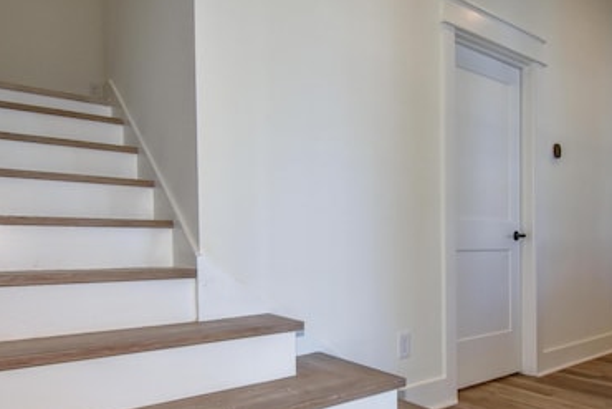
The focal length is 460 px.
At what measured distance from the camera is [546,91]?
294cm

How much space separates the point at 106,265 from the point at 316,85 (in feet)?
3.52

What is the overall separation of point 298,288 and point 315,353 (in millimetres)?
264

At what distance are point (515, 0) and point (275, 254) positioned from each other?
7.11ft

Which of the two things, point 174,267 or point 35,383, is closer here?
point 35,383

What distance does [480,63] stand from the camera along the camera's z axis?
106 inches

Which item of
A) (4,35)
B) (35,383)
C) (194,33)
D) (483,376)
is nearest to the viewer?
(35,383)

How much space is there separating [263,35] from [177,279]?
38.1 inches

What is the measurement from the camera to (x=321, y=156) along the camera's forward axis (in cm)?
191

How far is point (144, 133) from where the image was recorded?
2.31m

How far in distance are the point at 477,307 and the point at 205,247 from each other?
1675 mm

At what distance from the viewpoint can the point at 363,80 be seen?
6.78 ft

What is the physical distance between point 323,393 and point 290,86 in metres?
1.17

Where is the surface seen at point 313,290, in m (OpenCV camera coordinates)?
(0.03, 0.35, 1.82)

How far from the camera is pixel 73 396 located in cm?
111

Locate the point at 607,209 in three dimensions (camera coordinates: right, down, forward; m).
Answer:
(2.26, 0.05, 3.37)

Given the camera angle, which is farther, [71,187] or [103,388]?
[71,187]

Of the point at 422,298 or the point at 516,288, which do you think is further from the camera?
the point at 516,288

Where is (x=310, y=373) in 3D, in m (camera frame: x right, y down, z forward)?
(0.02, 0.57, 1.49)

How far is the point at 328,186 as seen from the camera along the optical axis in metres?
1.91

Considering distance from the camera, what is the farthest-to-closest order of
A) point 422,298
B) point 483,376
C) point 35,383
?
point 483,376
point 422,298
point 35,383

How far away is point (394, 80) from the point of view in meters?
2.17

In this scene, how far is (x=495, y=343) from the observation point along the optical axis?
2.62 meters
